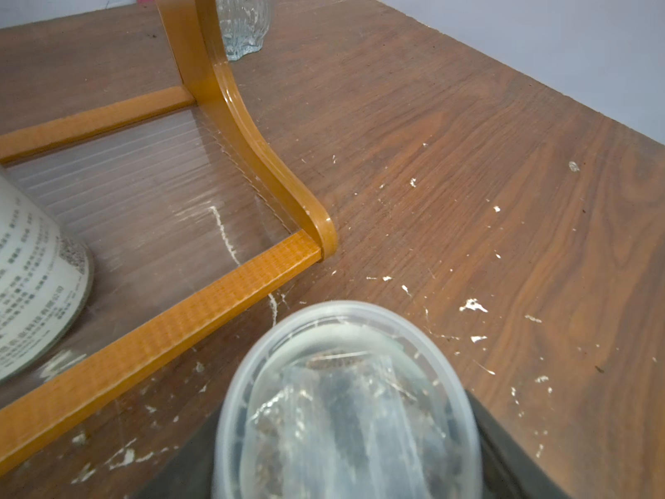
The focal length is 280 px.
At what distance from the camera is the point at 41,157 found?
20.8 centimetres

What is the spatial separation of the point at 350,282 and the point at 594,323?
16.5 cm

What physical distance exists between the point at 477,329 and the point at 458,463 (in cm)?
11.6

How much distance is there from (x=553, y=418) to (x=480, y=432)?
12.2 cm

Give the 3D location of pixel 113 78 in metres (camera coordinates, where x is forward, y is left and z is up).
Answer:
(0.269, 0.206, 0.151)

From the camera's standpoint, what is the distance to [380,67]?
329 mm

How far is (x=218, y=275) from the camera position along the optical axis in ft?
0.565

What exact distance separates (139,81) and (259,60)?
12.0cm

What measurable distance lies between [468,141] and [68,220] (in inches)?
12.79

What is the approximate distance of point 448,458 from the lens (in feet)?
0.243

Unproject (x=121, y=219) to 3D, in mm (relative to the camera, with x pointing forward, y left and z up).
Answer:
(186, 137, 18)

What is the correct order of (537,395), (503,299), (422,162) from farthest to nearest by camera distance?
(422,162) → (503,299) → (537,395)

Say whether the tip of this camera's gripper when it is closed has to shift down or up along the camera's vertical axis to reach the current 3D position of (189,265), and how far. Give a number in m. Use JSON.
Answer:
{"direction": "up", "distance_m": 0.040}

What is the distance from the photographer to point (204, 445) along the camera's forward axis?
0.241 ft

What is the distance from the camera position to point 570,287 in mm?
193

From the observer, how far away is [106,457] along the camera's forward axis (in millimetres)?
126

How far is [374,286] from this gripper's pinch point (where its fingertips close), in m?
0.092

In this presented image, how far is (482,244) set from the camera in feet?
0.675

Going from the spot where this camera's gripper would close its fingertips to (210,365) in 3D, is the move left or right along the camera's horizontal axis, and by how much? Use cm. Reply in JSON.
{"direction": "left", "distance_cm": 6.7}

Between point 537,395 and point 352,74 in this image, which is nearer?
point 537,395

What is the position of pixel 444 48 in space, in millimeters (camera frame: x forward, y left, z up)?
(376, -154, 259)

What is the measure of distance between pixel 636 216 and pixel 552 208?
0.081 metres

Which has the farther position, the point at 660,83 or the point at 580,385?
the point at 660,83

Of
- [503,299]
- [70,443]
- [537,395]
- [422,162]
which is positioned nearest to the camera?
[70,443]

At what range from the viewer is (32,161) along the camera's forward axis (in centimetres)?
20.5

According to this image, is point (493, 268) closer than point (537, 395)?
No

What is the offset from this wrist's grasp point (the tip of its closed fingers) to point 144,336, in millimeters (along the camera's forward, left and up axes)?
(34, 88, 12)
